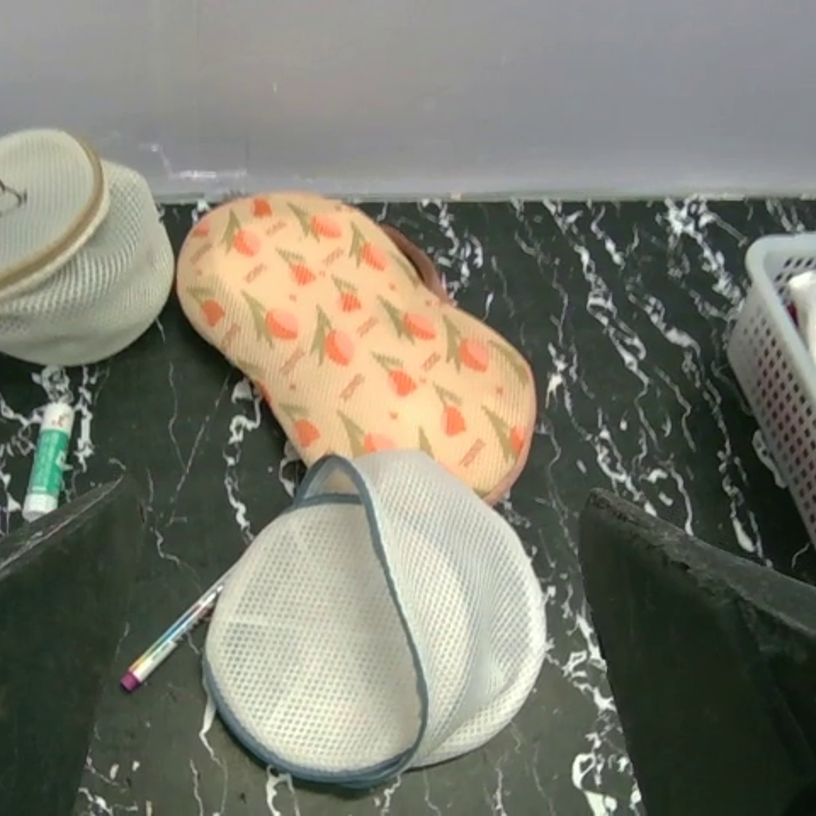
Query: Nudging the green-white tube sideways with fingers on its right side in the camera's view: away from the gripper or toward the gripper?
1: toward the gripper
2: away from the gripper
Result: 2
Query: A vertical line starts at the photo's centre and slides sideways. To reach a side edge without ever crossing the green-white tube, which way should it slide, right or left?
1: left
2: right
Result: 2
